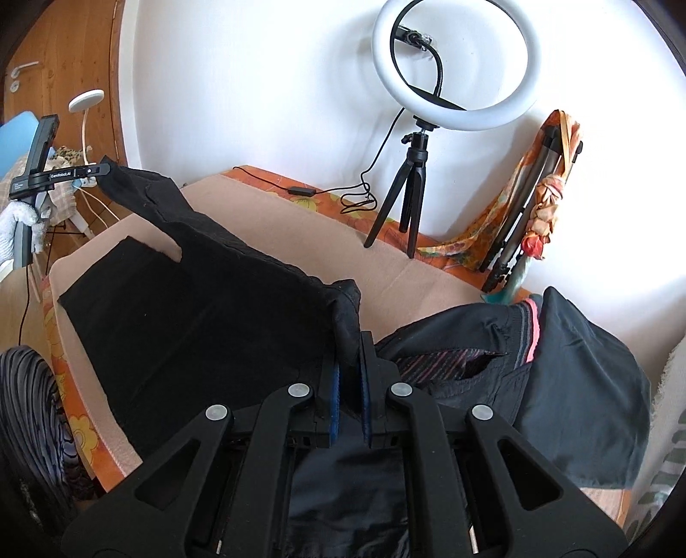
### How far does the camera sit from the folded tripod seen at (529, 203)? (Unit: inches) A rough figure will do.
About 12 in.

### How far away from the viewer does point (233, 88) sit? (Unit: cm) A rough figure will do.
Somewhere near 55 cm.

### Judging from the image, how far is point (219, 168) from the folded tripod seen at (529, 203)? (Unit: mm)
Somewhere around 840 mm.

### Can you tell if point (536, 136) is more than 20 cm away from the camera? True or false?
True.

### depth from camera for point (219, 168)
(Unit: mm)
Point (219, 168) sits about 751 mm away.

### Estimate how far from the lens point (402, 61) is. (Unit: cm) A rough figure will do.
Point (402, 61) sits about 34 cm away.

